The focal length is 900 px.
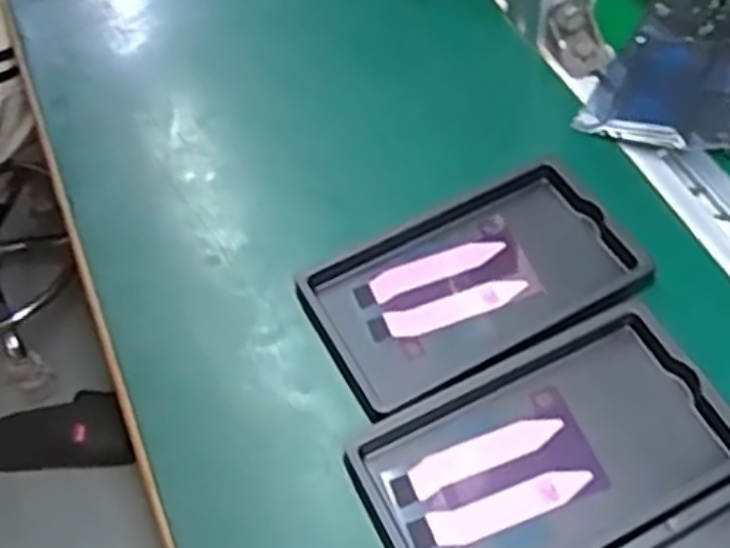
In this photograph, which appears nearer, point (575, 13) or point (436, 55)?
point (575, 13)

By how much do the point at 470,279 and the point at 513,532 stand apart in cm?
13.0

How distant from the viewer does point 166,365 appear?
0.45 m

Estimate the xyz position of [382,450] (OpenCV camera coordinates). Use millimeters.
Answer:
(8, 79, 410)

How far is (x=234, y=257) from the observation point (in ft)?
1.57

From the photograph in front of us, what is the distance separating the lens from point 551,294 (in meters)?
0.44

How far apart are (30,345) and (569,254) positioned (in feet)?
3.05

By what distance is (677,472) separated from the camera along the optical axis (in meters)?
0.38

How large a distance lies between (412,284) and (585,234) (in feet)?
0.31

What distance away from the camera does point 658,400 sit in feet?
1.35

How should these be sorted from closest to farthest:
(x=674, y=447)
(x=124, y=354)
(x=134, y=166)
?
(x=674, y=447)
(x=124, y=354)
(x=134, y=166)

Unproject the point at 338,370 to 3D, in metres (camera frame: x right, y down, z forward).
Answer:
(-0.013, 0.047, 0.438)

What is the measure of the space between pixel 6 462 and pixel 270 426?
89.3 centimetres

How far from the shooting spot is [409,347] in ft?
1.45

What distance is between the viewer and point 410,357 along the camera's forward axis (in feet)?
1.43

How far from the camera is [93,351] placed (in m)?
1.21

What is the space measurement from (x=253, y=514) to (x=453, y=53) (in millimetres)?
328

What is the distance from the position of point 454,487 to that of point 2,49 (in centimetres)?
67.8

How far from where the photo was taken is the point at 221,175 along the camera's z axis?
0.51 m

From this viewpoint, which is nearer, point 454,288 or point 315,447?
point 315,447

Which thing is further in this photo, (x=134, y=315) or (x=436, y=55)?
(x=436, y=55)

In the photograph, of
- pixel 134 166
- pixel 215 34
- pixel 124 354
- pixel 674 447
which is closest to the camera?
pixel 674 447

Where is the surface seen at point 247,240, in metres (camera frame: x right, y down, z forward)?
(-0.063, -0.018, 0.484)
